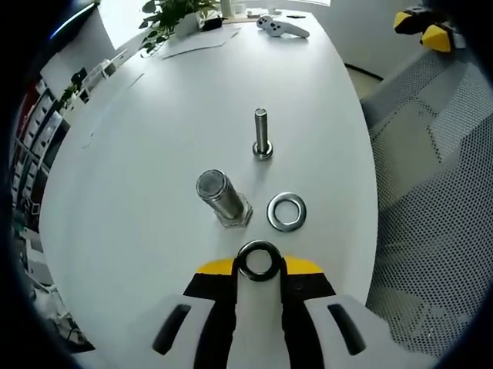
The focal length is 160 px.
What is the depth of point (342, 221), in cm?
13.9
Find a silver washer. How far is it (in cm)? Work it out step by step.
Pixel: (286, 196)
Edges: (266, 212), (306, 212)
Span in the image = 306 - 266 = 40 px
Actual span ≈ 3.6 cm
Distance from the camera = focal length · actual span / span in the image = 160 · 3.6 / 40 = 14.4 cm
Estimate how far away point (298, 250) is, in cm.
13.3
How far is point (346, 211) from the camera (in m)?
0.142
